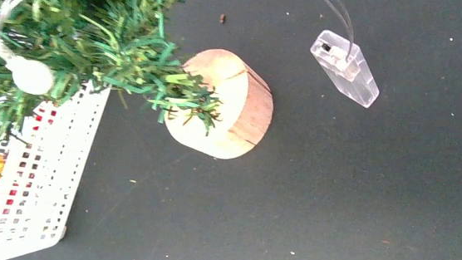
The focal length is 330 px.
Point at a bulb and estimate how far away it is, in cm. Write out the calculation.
Location: (31, 75)
Opposite edges: (25, 91), (33, 61)
Span in the image = √((33 − 25)² + (91 − 61)²) = 31 px
Real span ≈ 1.5 cm
Distance = focal length × real span / span in the image = 330 × 1.5 / 31 = 16.0 cm
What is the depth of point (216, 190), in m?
0.329
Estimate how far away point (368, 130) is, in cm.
27.0
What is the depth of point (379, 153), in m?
0.262
